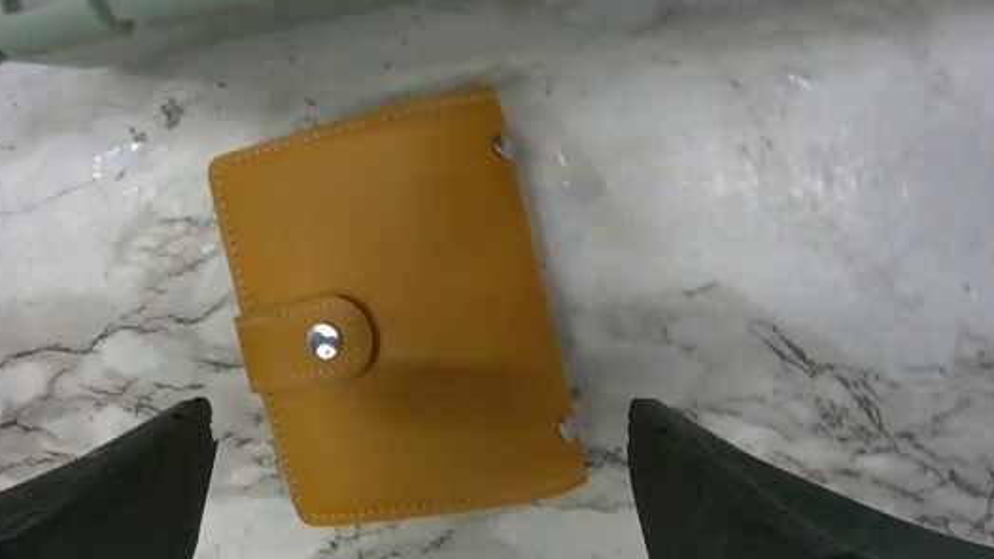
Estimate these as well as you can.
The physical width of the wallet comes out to 3.2 in.
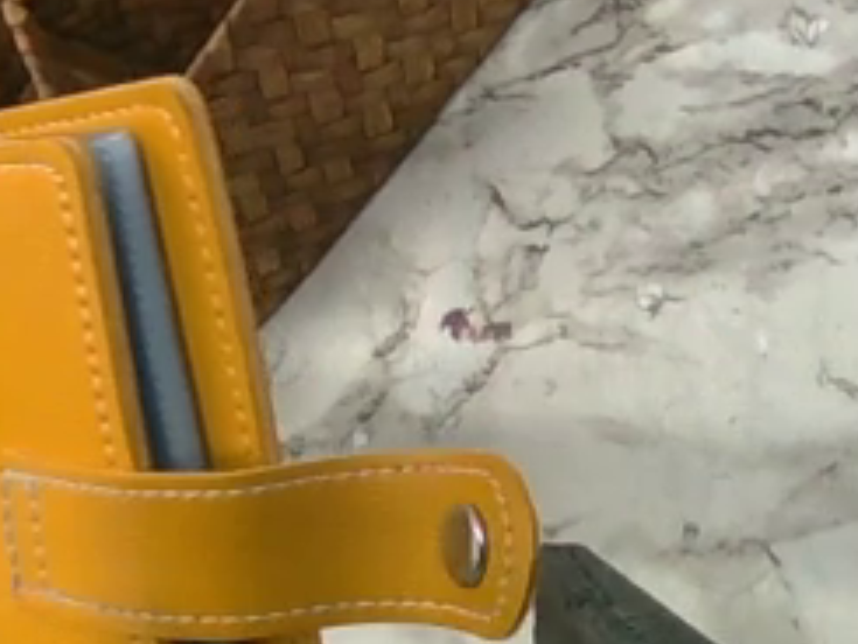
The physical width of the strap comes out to 0.8 in.
